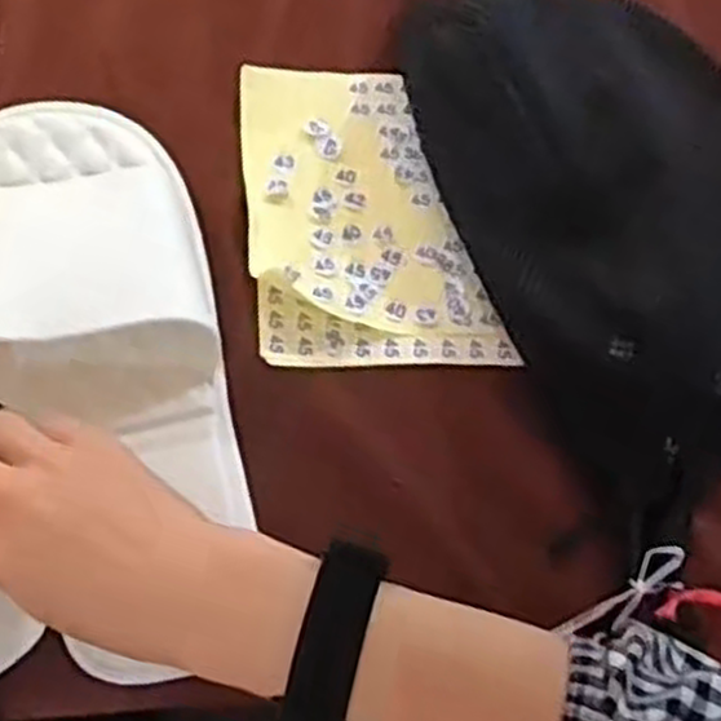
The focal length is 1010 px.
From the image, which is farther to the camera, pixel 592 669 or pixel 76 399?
pixel 76 399

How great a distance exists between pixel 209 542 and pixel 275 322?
157 millimetres

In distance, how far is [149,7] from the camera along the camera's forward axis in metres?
0.563

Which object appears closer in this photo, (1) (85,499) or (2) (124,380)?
(1) (85,499)

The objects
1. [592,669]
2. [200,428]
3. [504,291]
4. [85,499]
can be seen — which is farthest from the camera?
[504,291]

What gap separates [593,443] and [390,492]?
0.097 m

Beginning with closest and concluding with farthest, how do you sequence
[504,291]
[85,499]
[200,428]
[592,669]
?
[592,669], [85,499], [200,428], [504,291]

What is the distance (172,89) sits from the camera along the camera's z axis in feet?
1.786

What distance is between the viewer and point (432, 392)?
19.46 inches

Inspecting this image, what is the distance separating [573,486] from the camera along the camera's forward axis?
0.473 metres

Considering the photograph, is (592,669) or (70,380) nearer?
(592,669)

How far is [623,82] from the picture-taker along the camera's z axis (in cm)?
48.7

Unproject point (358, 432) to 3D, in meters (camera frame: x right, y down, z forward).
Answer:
(-0.001, 0.035, 0.485)

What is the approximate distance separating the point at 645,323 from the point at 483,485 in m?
0.106

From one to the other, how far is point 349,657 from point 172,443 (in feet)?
0.499

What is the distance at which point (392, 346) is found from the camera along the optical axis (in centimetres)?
49.3

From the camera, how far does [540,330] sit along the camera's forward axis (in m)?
0.496

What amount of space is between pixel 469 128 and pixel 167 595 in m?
0.284

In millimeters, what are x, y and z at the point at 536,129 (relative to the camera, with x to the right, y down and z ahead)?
(85, -111, 498)

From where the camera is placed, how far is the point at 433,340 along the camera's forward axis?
0.498m

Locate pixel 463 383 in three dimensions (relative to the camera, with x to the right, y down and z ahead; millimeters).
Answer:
(50, 11, 496)

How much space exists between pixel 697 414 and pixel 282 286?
201 mm

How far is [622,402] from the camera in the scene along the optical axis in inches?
18.55
